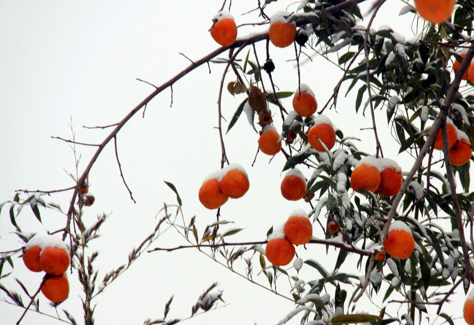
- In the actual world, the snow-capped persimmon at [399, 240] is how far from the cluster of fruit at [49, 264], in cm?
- 65.3cm
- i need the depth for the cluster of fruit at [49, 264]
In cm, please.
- 132.1cm
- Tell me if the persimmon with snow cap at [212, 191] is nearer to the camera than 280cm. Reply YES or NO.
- YES
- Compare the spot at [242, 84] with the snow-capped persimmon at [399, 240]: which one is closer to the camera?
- the snow-capped persimmon at [399, 240]
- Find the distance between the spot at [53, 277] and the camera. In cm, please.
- 135.6cm
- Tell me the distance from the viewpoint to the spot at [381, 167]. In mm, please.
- 1320mm
